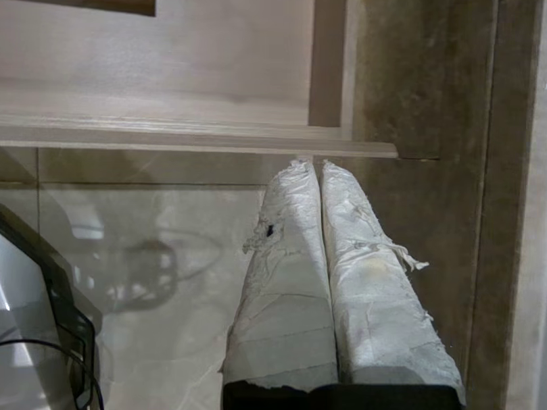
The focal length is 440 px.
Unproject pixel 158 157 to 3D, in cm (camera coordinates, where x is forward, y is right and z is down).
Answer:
(89.0, -23.5, -9.9)

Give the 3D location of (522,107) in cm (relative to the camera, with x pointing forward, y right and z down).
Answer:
(46.9, 27.3, -10.8)

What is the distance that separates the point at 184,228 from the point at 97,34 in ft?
1.464

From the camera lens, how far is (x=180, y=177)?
91.5 cm

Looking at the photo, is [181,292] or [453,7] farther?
[181,292]

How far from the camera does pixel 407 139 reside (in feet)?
2.192

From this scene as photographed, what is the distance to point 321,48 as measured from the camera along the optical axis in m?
0.669

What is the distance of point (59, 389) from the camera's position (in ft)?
2.223

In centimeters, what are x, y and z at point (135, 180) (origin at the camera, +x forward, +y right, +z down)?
(88.5, -28.1, -5.0)

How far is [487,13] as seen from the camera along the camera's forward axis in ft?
1.673

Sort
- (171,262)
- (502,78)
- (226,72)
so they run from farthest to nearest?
(171,262) → (226,72) → (502,78)

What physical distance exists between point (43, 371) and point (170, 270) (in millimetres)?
331

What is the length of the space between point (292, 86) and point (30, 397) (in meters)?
0.624

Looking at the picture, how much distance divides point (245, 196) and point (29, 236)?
43.6 cm

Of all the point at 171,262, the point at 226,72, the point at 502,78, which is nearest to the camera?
the point at 502,78

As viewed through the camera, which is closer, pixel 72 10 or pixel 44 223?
pixel 72 10

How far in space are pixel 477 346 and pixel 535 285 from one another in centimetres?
11.0

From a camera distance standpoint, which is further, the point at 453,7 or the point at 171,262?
the point at 171,262

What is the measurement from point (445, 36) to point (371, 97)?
0.656 ft

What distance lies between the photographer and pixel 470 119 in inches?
21.31

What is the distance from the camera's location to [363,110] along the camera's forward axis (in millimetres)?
790

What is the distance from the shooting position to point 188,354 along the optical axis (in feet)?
3.232

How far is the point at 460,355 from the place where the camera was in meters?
0.568
